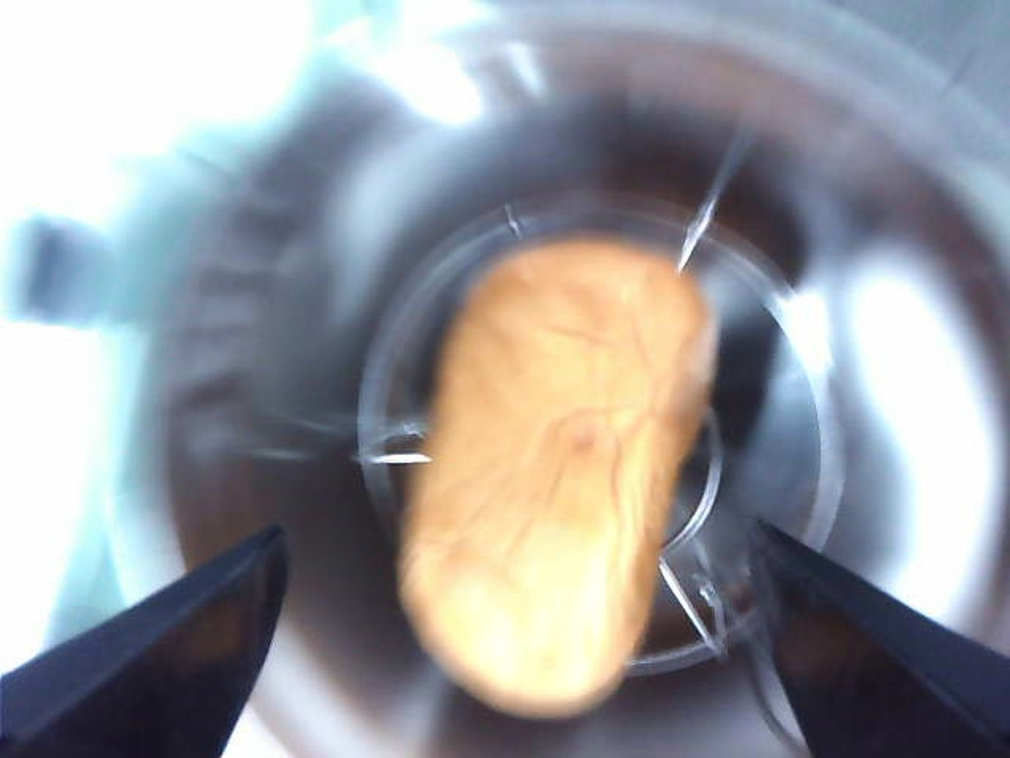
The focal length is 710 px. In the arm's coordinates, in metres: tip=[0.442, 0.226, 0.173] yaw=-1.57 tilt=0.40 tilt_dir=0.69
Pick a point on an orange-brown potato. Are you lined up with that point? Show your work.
Orange-brown potato: at (553, 490)
Where the gripper would land: (543, 524)
Error right in the image ≈ 0.002 m
Error up in the image ≈ 0.006 m
Image right, in the arm's axes = (cos(yaw), sin(yaw)) = (cos(-1.57), sin(-1.57)) = (0.001, -1.000)
Image up, in the arm's axes = (-sin(yaw), cos(yaw)) = (1.000, 0.001)
Move = error right × image right + error up × image up = 0.002 × (0.001, -1.000) + 0.006 × (1.000, 0.001) = (0.006, -0.002) m
Goal = tip + move = (0.442, 0.226) + (0.006, -0.002) = (0.448, 0.224) m
Length of the move = √(0.006² + (-0.002)²) = 0.006 m
Lined up (within 0.02 m)? 0.006 < 0.02, so yes
